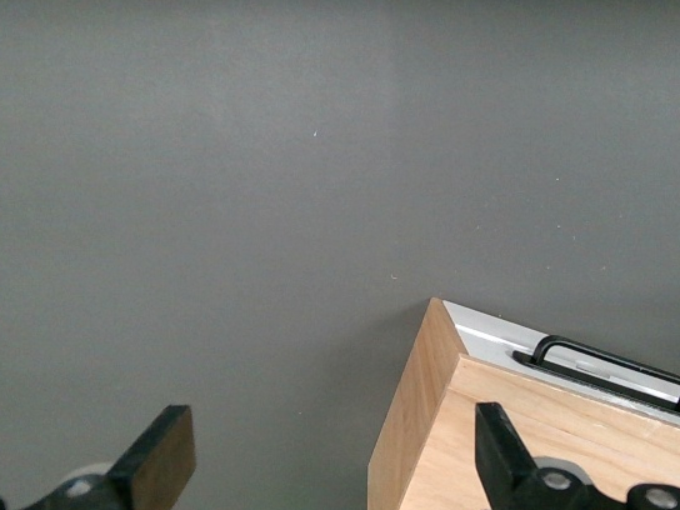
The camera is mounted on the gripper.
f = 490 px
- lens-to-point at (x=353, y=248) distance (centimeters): 61.8
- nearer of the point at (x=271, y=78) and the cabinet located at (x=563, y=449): cabinet located at (x=563, y=449)
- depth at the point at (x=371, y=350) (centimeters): 63.9
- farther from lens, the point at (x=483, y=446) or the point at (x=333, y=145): point at (x=333, y=145)
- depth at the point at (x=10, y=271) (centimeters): 65.2
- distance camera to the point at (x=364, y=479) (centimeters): 67.0
